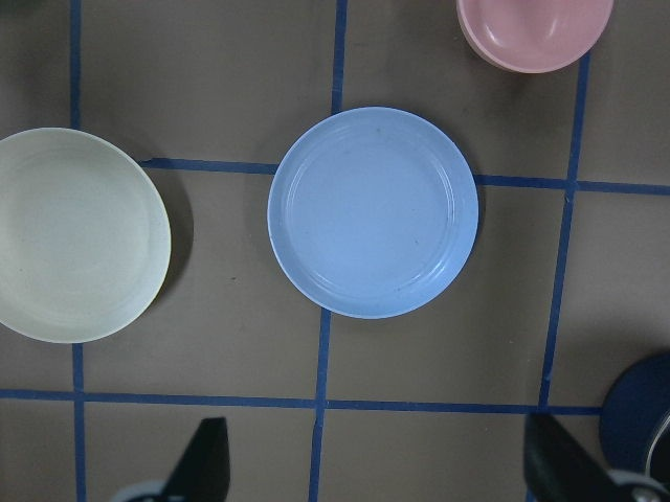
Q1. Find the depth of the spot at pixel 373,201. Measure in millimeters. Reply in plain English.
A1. The spot at pixel 373,201 lies at roughly 483 mm from the camera.

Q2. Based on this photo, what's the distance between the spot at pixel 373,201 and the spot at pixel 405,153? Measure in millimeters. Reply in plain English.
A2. A string stretched from the spot at pixel 373,201 to the spot at pixel 405,153 would measure 57 mm.

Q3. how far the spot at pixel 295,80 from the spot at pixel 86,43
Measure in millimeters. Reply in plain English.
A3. The real-world distance between the spot at pixel 295,80 and the spot at pixel 86,43 is approximately 198 mm.

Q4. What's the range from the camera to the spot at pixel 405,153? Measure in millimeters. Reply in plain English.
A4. The scene depth at the spot at pixel 405,153 is 475 mm.

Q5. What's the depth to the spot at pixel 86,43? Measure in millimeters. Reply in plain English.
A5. The range from the camera to the spot at pixel 86,43 is 451 mm.

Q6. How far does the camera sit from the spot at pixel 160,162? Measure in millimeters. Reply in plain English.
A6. The range from the camera to the spot at pixel 160,162 is 469 mm.

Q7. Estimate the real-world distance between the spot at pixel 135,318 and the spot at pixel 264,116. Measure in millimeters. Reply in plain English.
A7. The spot at pixel 135,318 and the spot at pixel 264,116 sit about 230 mm from each other.

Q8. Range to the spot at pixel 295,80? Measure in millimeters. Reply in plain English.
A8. The distance between the lens and the spot at pixel 295,80 is 466 mm.

